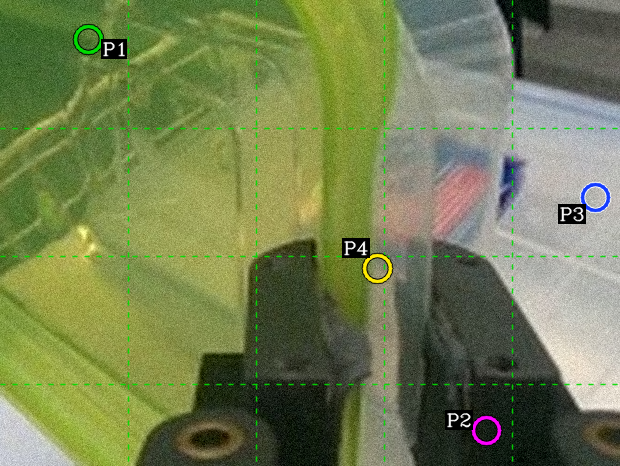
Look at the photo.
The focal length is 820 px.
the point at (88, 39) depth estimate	6.2 inches
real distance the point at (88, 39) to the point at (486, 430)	4.6 inches
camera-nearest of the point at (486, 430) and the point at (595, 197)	the point at (486, 430)
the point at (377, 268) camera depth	3.4 inches
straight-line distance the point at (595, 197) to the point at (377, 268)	5.5 inches
